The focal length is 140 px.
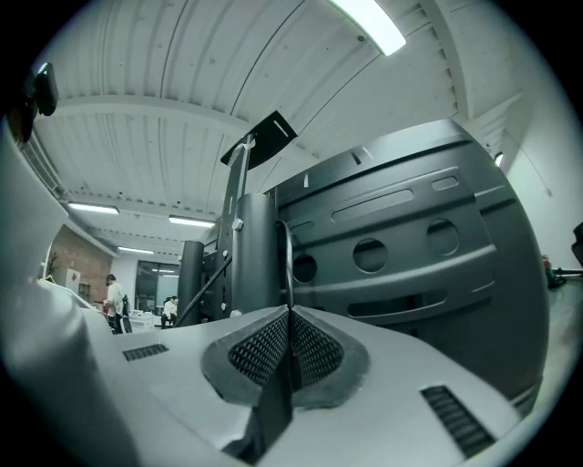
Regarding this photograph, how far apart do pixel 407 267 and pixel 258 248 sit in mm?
137

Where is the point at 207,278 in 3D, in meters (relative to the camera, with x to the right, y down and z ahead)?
(-0.174, 0.084, 0.256)

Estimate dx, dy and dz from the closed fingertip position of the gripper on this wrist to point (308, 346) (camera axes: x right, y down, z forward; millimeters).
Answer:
(19, 22, -25)

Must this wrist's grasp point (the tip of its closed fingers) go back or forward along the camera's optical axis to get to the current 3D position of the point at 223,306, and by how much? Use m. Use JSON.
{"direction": "forward", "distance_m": 0.086}

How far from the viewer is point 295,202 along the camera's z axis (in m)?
0.310

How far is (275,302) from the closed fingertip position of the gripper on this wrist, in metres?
0.022

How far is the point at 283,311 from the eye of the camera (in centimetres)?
9.9

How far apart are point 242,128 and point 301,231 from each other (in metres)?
1.410

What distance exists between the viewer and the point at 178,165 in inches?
55.58

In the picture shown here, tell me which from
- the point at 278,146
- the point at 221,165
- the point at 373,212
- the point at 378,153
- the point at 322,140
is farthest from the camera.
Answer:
the point at 221,165

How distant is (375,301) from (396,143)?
0.323 metres

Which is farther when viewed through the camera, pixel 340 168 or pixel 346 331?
pixel 340 168

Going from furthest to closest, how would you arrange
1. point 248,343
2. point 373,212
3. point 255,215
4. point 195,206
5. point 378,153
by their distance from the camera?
point 195,206 → point 378,153 → point 255,215 → point 373,212 → point 248,343

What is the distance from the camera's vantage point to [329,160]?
326mm

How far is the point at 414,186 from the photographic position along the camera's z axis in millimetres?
100

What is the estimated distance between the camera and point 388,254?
0.103 meters

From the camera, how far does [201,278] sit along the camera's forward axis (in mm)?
262

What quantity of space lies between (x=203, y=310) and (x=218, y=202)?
2.465m

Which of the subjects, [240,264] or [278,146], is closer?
[240,264]

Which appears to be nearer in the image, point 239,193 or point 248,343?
point 248,343

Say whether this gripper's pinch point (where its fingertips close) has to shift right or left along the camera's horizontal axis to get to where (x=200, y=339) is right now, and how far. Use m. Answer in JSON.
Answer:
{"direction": "left", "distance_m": 0.037}

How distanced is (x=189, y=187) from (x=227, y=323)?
248.9 centimetres

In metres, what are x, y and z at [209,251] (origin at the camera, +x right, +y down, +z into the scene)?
(-0.309, 0.049, 0.477)

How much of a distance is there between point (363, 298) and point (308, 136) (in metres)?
1.740

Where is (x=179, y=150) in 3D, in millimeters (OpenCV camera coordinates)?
(-1345, -1063, 1237)

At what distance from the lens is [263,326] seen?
0.252ft

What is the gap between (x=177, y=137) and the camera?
1.070m
